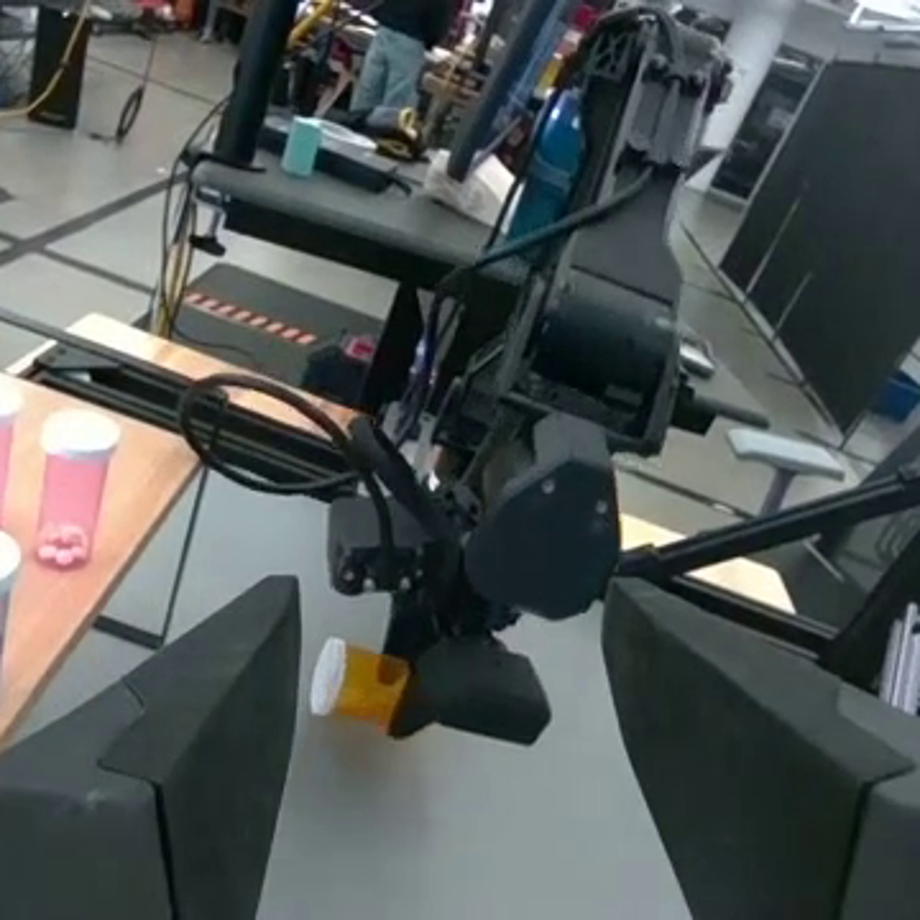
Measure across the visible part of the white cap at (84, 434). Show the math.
Real span ≈ 2.7 cm
Edge pixels: (45, 429), (118, 440)
Span in the image = √((118 - 45)² + (440 - 429)²) = 74 px
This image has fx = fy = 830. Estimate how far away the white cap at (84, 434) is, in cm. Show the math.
Depth = focal length · real span / span in the image = 830 · 2.7 / 74 = 30.3 cm
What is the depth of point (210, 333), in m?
2.636
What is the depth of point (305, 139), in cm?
100.0
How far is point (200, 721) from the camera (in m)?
0.067
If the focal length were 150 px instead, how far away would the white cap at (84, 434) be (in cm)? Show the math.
Depth = focal length · real span / span in the image = 150 · 2.7 / 74 = 5.5 cm
